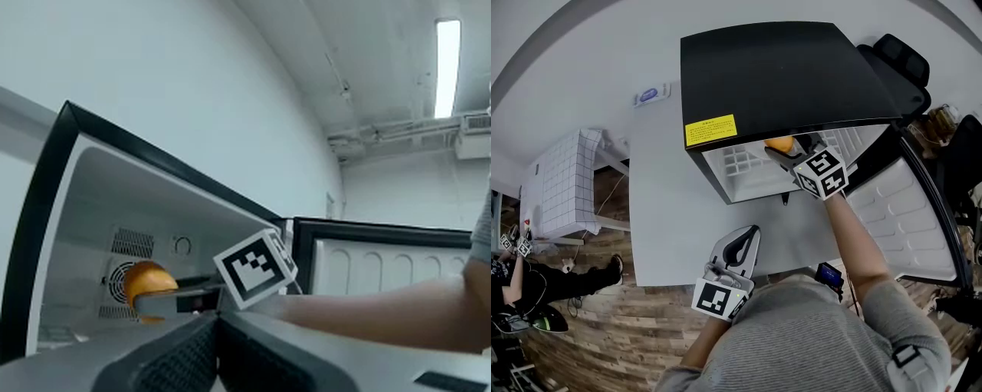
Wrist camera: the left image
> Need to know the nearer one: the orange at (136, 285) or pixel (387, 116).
The orange at (136, 285).
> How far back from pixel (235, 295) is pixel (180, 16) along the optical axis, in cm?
Approx. 88 cm.
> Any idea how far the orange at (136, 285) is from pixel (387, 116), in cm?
Approx. 356 cm.
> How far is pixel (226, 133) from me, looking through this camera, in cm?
Approx. 134 cm.
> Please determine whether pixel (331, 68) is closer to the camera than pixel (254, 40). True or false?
False.
